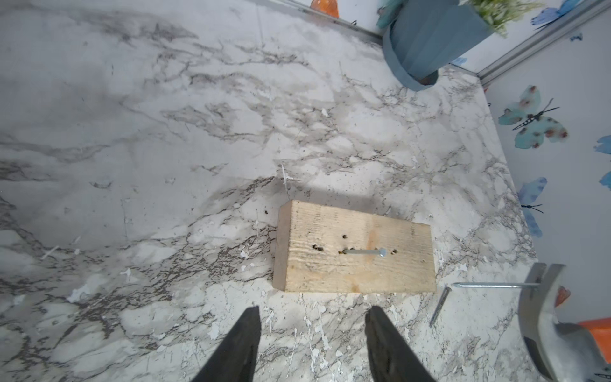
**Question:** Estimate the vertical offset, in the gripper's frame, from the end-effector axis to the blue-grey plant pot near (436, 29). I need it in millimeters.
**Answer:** Up 147 millimeters

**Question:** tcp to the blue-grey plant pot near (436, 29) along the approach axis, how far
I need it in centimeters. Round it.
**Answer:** 32 centimeters

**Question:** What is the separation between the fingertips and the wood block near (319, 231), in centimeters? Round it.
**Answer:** 12 centimeters

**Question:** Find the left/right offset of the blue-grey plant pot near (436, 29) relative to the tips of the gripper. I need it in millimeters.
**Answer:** Right 185 millimeters

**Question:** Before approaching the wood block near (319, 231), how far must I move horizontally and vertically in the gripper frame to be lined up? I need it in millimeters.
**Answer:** Right 11 millimeters, then down 39 millimeters

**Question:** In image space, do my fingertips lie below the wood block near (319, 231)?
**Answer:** Yes

